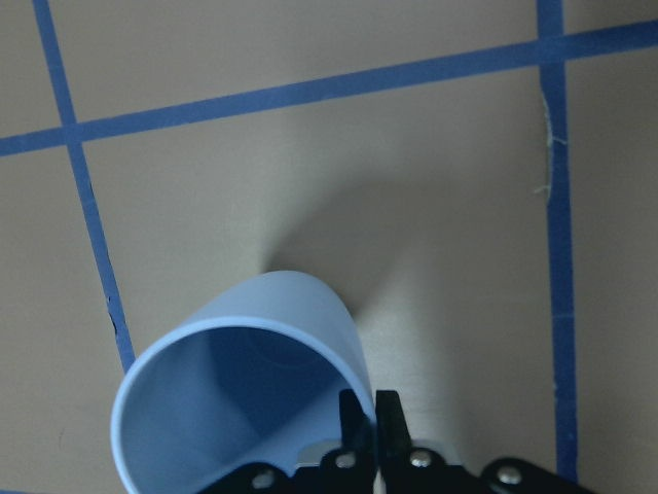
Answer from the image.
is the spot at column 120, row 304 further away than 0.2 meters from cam Yes
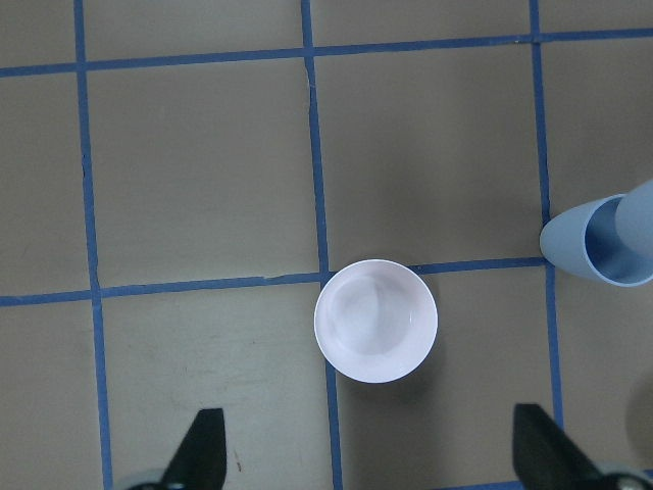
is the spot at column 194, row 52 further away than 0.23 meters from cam Yes
